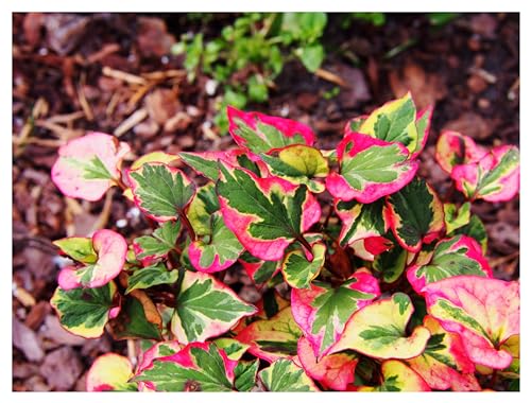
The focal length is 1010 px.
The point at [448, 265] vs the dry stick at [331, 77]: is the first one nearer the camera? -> Yes.
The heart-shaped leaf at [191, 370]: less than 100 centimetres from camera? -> Yes.
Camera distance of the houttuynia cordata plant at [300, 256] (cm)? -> 55.2
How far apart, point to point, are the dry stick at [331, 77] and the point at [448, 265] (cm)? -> 30.5
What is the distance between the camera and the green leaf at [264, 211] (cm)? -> 54.1
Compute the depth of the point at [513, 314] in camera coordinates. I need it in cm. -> 52.8
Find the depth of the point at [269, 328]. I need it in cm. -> 58.0
